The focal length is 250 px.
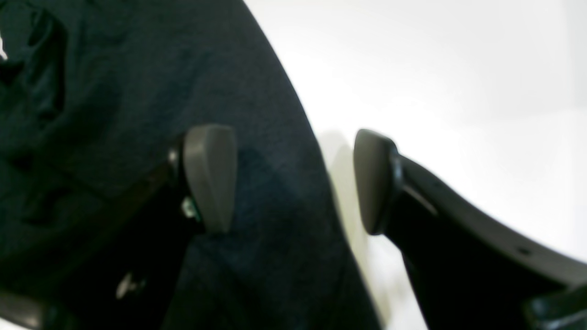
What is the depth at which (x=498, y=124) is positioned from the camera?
0.12 m

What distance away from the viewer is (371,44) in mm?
132

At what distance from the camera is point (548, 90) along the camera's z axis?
0.12m

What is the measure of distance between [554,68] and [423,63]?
65 millimetres

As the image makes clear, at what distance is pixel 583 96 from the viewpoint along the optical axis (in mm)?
121

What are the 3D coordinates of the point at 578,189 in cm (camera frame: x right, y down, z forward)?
(13.1, 1.1, 11.3)

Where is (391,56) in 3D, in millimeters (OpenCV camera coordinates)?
(51, -57, 131)

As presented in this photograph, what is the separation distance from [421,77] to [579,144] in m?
0.08

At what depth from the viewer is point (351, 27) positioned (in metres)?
0.13

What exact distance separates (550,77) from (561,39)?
24 millimetres

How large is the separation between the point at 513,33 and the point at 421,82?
0.183ft

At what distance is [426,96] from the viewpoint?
12.6 cm

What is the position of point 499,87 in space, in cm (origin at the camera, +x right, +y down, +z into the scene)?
(10.3, -3.9, 12.5)

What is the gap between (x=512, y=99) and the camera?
123 millimetres

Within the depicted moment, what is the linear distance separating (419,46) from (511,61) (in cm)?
4.6

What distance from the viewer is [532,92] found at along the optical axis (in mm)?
123

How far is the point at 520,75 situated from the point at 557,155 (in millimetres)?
43

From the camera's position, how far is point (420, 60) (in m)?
0.13
